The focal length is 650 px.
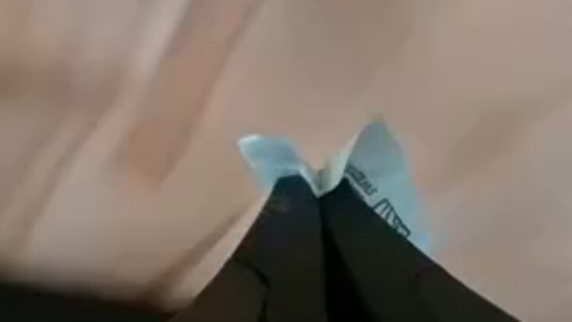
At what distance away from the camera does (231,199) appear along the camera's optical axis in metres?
0.190

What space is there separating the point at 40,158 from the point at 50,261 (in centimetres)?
6.9

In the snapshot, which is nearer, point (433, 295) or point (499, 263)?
point (433, 295)

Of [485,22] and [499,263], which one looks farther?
[499,263]

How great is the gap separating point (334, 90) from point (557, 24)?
0.160ft

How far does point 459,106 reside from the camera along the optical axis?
0.508ft

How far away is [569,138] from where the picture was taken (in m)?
0.168

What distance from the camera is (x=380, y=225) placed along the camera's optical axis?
87mm

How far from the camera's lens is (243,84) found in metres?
0.145

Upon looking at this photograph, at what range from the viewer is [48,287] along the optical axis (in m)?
0.243

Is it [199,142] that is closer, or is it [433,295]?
[433,295]

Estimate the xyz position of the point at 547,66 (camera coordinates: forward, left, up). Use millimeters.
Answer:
(144, -58, 21)

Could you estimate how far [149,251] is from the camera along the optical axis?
0.722ft

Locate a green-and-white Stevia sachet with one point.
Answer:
(360, 165)

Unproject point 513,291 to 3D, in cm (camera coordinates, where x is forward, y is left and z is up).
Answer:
(25.2, -8.6, -4.9)

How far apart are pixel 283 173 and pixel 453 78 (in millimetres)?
58

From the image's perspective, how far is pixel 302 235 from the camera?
0.273 feet

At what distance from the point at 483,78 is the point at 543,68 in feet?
0.042
